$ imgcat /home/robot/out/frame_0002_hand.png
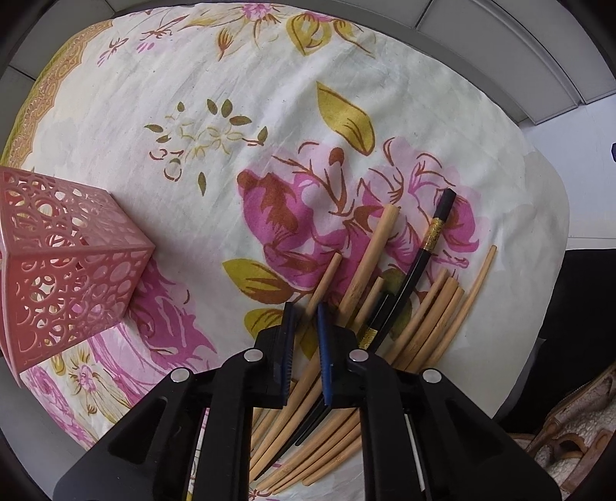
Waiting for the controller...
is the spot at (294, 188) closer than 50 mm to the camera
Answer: No.
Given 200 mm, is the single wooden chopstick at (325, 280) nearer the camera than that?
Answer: Yes.
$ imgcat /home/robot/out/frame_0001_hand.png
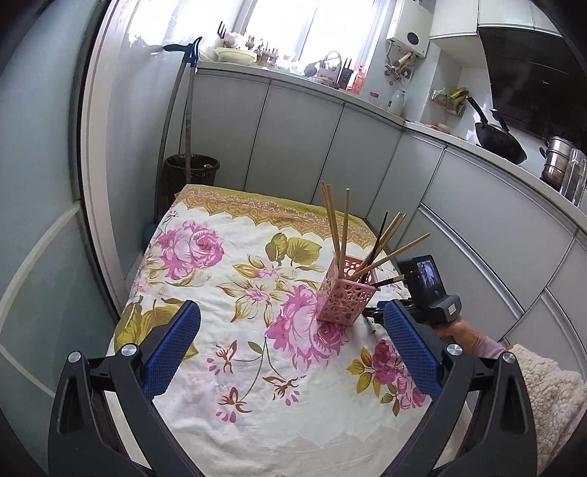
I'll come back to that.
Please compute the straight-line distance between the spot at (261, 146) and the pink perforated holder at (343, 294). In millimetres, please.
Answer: Approx. 981 mm.
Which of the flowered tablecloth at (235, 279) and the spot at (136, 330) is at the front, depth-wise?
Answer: The spot at (136, 330).
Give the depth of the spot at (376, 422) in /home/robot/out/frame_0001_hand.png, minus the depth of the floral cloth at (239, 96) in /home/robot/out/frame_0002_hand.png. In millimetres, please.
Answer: 106 mm.
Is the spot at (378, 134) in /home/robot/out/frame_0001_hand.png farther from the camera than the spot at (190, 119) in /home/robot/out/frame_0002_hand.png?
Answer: Yes.
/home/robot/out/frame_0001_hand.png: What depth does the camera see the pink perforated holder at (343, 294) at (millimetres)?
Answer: Approx. 342 mm.
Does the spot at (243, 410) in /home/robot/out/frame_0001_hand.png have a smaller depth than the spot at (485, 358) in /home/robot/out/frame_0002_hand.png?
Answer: No.
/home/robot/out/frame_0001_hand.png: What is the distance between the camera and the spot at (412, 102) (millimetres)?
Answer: Approx. 1351 mm.
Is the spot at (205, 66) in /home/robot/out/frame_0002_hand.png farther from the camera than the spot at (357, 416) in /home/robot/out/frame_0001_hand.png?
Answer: No.
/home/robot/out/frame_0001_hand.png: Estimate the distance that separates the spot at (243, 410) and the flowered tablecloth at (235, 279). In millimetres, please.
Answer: Approx. 234 mm.
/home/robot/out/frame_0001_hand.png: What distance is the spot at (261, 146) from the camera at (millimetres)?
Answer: Approx. 1103 mm.
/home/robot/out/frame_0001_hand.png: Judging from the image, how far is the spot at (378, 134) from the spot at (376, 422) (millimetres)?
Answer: Approx. 1310 mm.
